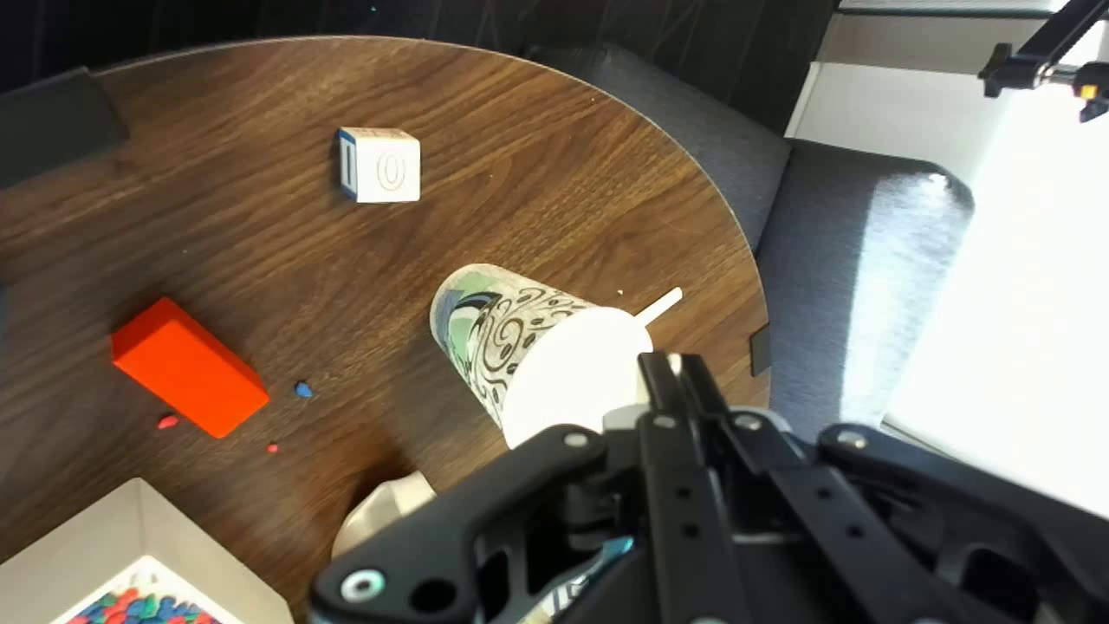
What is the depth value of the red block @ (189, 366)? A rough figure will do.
Somewhere near 28 cm.
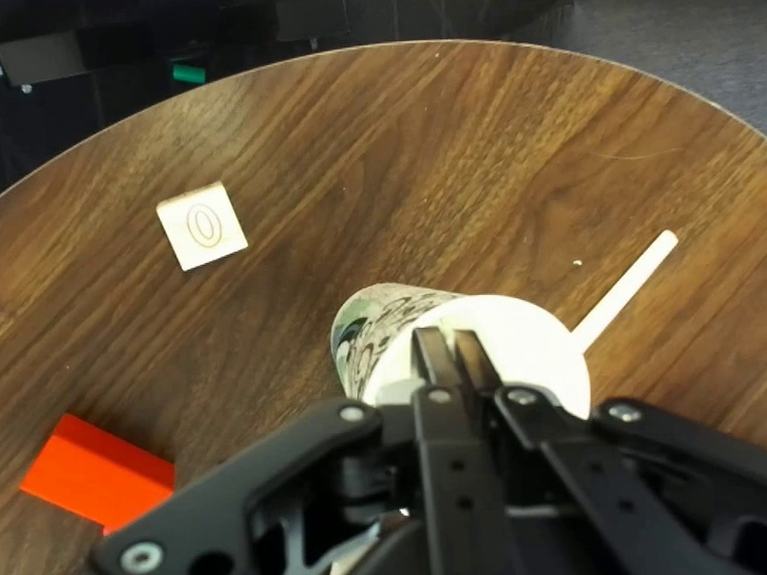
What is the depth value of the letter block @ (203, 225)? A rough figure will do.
Somewhere near 28 cm.
